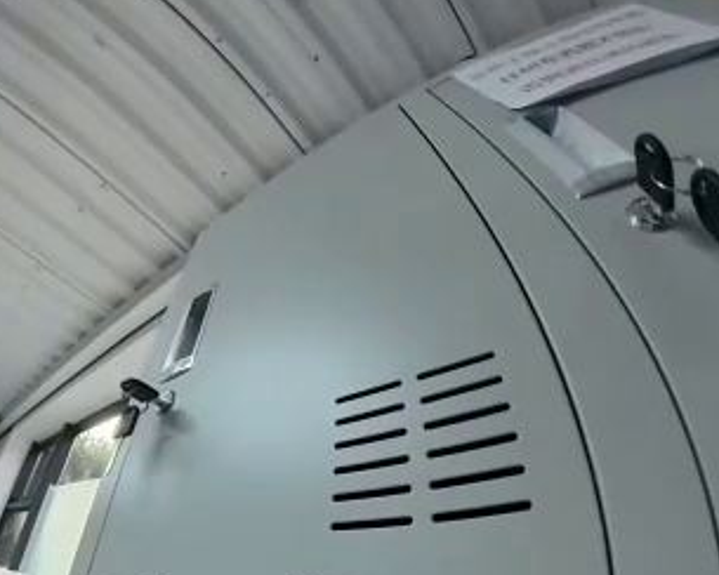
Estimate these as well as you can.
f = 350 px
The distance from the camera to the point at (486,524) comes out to 0.09 meters.
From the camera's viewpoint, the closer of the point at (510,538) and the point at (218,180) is the point at (510,538).
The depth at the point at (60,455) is 1.92 meters.
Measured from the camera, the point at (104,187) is 1.41 meters away.
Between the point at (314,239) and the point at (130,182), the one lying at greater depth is the point at (130,182).
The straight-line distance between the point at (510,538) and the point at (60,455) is 3.23 meters.
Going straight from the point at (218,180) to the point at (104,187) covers 0.54 meters.
